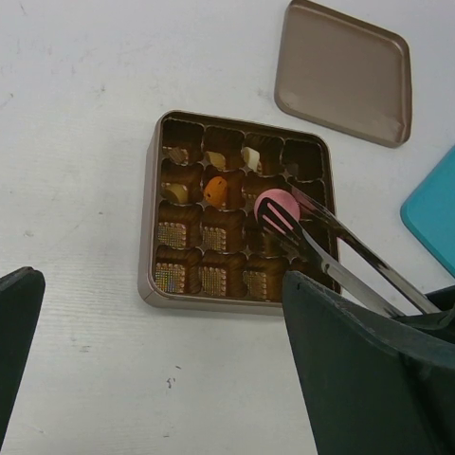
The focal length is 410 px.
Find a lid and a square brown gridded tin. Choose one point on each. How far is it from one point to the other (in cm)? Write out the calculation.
Lid: pixel (345, 59), depth ≈ 54.9 cm
Square brown gridded tin: pixel (213, 264), depth ≈ 40.4 cm
Offset across the image ≈ 32.8 cm
Depth offset = 54.9 - 40.4 = 14.5 cm
Total distance = sqrt(offset across the image^2 + depth offset^2) = sqrt(32.8^2 + 14.5^2) = 35.9 cm
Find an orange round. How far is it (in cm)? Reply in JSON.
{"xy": [216, 185], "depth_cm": 40.9}
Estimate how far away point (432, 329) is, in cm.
21.8
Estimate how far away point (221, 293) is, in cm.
39.9
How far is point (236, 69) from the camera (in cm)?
50.2
